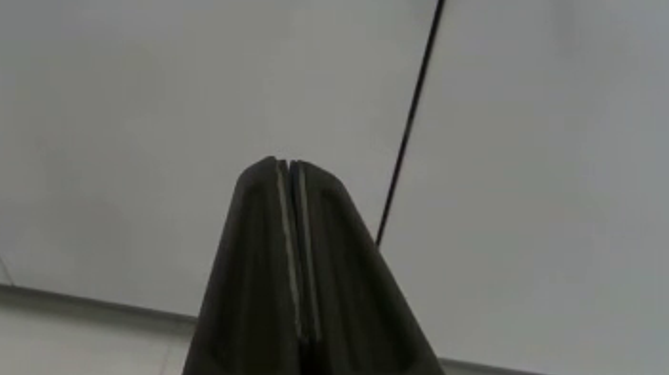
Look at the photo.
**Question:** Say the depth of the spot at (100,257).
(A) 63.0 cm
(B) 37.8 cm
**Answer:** A

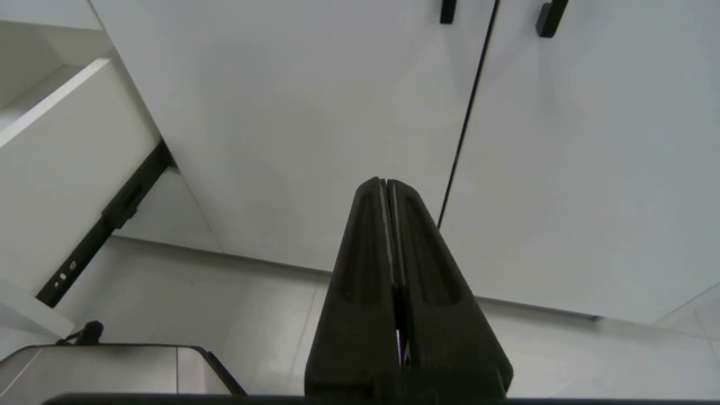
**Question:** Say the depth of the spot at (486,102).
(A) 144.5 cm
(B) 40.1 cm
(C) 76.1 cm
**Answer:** B

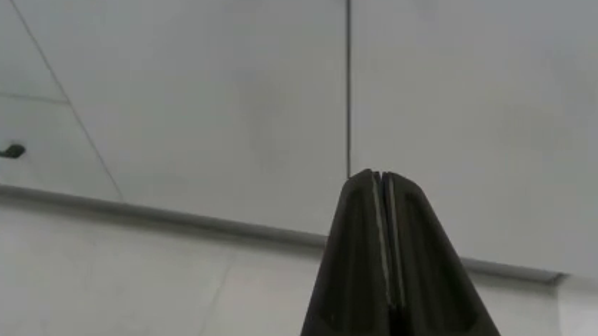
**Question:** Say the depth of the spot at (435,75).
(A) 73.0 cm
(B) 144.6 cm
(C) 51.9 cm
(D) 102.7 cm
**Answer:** C

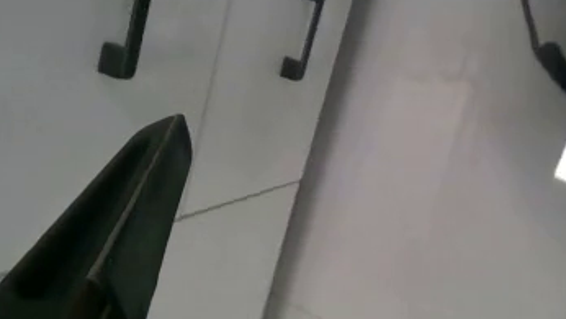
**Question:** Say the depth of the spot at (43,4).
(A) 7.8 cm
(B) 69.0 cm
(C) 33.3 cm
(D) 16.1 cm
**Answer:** C

